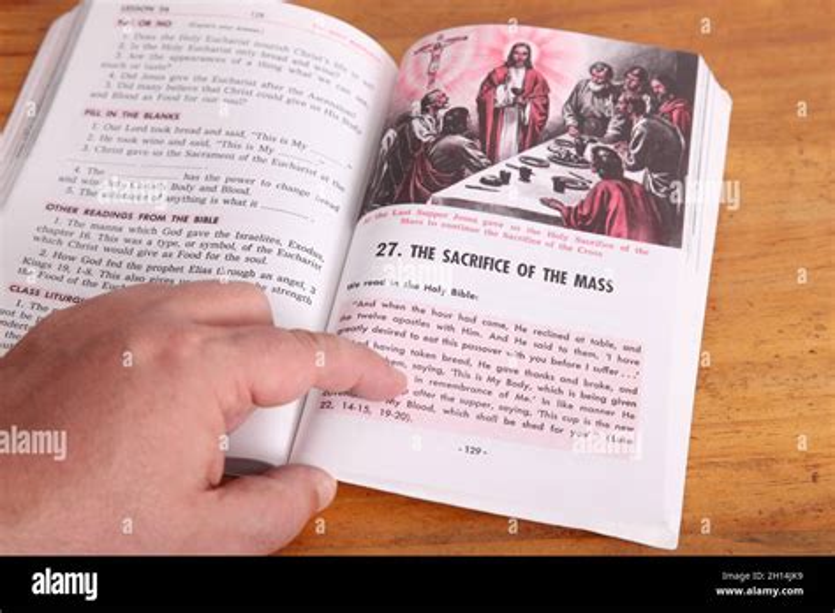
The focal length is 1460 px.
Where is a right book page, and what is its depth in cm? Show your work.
Location: (532, 280)
Edge pixels: (501, 513), (571, 34)
Apparent size = √((571 − 501)² + (513 − 34)²) = 484 px
Real size ≈ 18.0 cm
Depth = focal length × real size ÷ apparent size = 1460 × 18.0 ÷ 484 = 54.3 cm
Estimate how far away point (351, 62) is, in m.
0.595
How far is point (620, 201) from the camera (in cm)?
56.0
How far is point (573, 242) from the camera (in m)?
0.551
